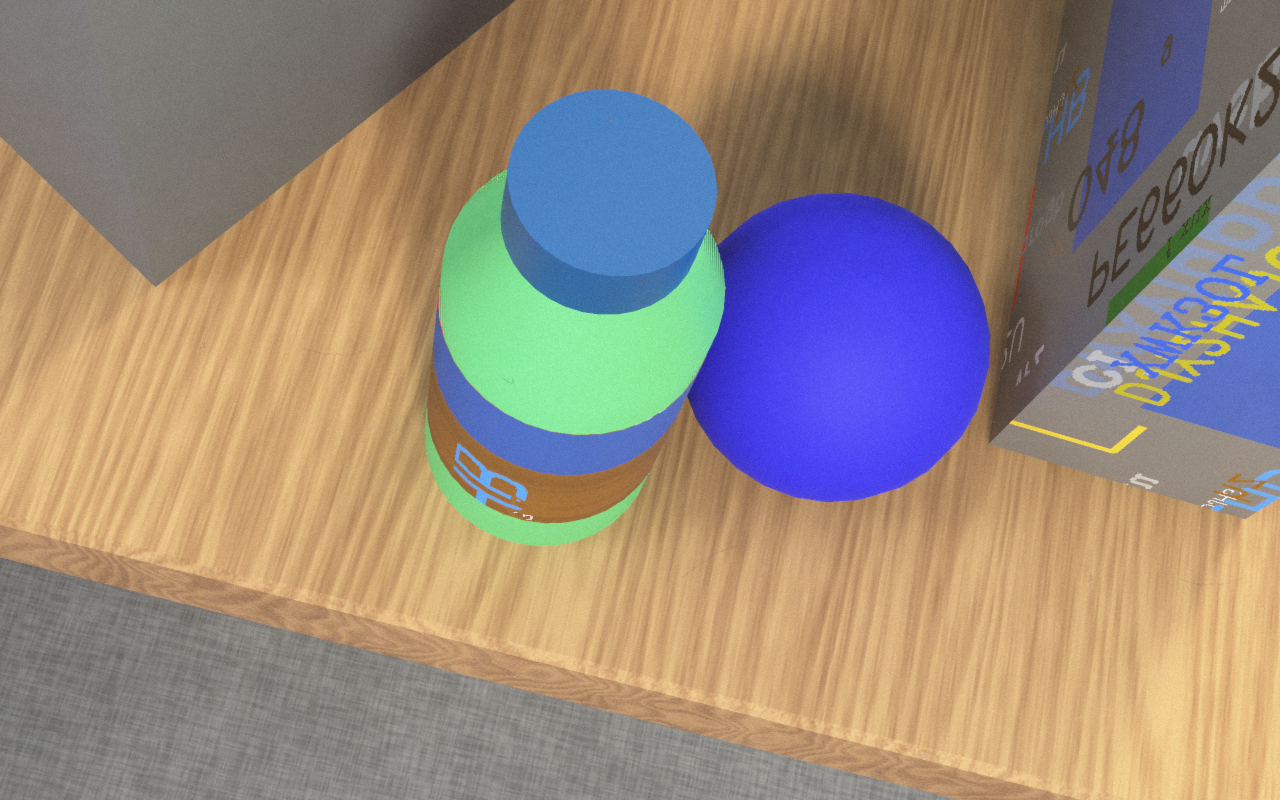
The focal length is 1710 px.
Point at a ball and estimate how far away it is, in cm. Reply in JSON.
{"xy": [841, 348], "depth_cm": 29.3}
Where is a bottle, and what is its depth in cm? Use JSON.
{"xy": [573, 318], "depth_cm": 25.0}
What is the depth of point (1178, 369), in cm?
30.4
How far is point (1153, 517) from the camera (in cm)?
35.2
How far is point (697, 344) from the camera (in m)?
0.266
